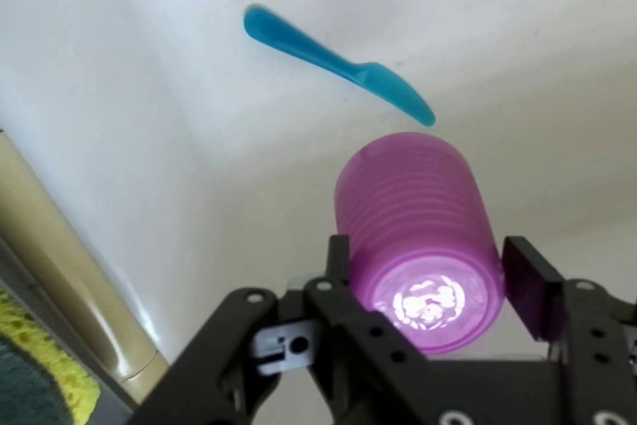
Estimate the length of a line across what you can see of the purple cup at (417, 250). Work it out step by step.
Physical size ≈ 9.3 cm
Endpoints: (385, 136), (447, 351)
Size in the image = √((447 − 385)² + (351 − 136)²) = 224 px
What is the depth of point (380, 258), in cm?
14.4
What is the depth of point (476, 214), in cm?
16.2
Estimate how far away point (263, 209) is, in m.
0.410
